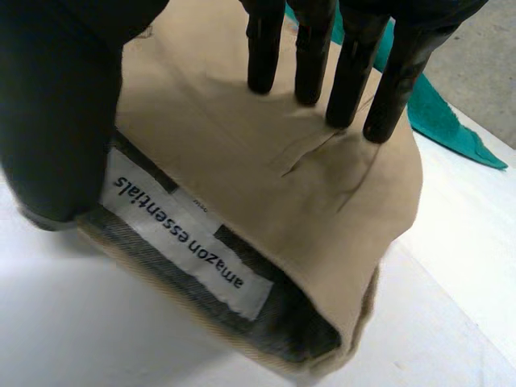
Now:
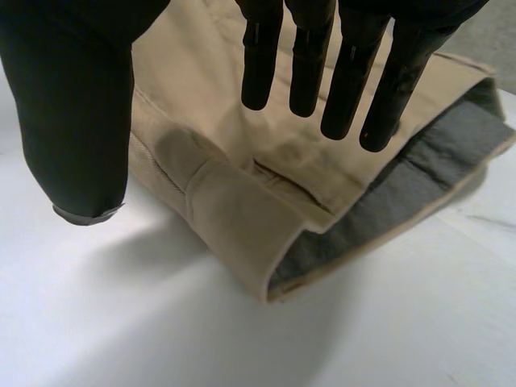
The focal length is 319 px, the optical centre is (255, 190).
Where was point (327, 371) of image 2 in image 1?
out of view
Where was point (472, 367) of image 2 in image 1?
out of view
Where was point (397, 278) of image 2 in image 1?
out of view
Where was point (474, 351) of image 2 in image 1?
out of view
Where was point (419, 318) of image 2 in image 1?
out of view
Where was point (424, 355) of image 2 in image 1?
out of view
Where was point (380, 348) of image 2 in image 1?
out of view
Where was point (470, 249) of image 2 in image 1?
out of view
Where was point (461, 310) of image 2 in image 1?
out of view
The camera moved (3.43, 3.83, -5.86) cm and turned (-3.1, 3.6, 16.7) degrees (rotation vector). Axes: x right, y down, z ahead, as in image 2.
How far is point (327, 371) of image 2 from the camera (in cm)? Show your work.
Match in image 1: out of view, so can't triangulate
Depth by eye ≈ 12.4 cm
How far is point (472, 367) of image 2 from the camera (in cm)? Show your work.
Match in image 1: out of view, so can't triangulate
Depth by eye ≈ 12.8 cm
